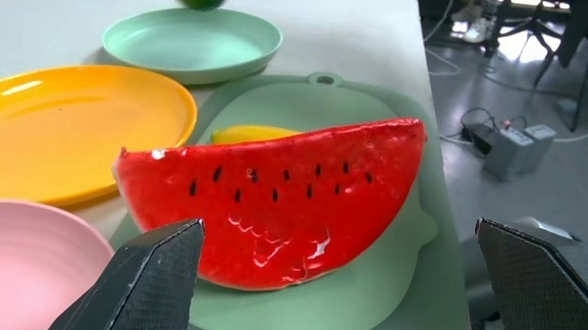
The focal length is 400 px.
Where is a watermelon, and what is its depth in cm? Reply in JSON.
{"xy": [291, 206], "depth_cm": 20.0}
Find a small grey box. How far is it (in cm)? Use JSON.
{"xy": [512, 149], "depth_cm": 144.7}
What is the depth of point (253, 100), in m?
0.373
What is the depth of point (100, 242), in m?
0.206
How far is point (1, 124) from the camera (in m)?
0.314
